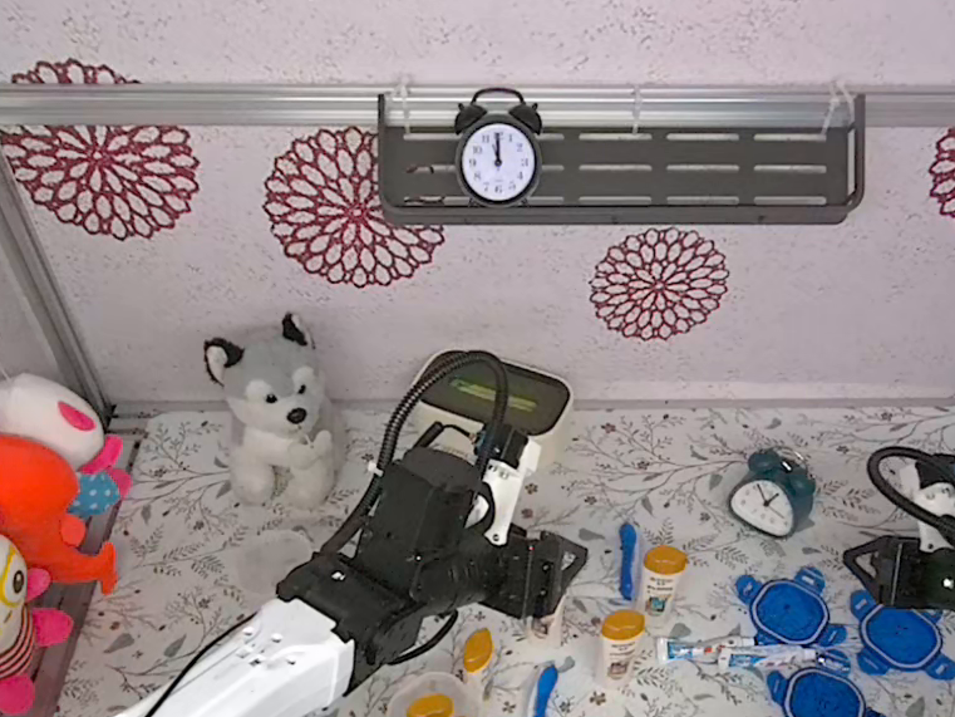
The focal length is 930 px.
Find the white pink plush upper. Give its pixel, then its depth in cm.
(26, 406), 95.7 cm
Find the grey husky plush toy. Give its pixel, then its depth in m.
(284, 433), 1.017 m
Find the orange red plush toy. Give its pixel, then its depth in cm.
(24, 481), 90.7 cm
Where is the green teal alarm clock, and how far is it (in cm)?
(774, 496), 107.0 cm
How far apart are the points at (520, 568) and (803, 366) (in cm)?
69.7
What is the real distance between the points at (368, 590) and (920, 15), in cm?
77.1
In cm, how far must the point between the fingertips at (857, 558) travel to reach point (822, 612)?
8.7
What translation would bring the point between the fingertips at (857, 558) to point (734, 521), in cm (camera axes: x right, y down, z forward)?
-9.5, -3.4, 13.4
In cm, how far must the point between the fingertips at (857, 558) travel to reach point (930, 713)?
17.4
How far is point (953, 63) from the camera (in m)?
0.939
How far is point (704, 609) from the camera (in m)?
1.046
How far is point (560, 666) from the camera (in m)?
0.994
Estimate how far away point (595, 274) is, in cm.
113.7
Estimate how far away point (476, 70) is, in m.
0.936
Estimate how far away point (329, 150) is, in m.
1.009
